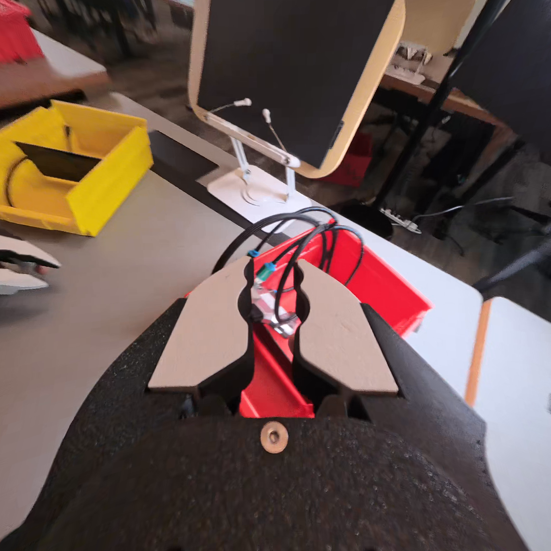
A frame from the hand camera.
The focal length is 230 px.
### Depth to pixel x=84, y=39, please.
That's 283.6 centimetres.

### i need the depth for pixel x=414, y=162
Pixel x=414, y=162 sits about 217.7 centimetres away.

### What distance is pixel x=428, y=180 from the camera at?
It's roughly 201.9 centimetres from the lens.

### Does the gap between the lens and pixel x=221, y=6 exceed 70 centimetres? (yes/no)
No

